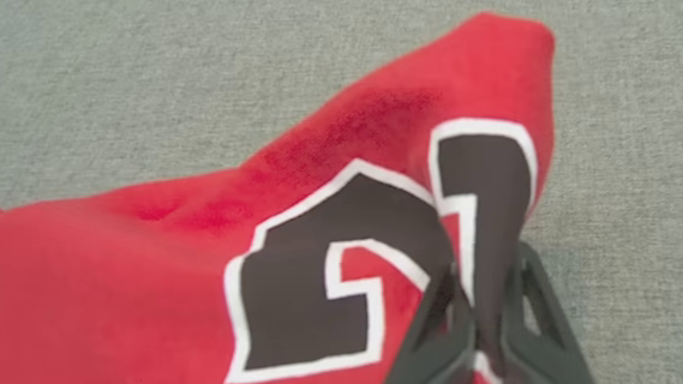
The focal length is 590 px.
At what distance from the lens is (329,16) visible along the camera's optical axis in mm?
240

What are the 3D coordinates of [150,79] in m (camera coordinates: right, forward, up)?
(-0.070, 0.245, 0.042)

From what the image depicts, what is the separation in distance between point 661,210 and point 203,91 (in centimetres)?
16.5

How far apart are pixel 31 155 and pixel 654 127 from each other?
0.216 meters

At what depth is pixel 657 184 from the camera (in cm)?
15.8

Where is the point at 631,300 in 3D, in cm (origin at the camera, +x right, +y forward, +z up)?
(7.5, 14.2, -2.8)

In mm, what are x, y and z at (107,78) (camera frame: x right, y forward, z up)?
(-89, 254, 44)

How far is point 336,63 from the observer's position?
0.222 m

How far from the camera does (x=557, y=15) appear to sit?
0.207 meters

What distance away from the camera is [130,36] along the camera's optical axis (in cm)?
26.7

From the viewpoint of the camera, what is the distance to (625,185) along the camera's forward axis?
160 mm

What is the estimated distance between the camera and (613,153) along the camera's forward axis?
16.7 centimetres

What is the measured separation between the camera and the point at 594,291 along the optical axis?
14.7cm

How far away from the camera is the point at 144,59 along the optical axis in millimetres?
254
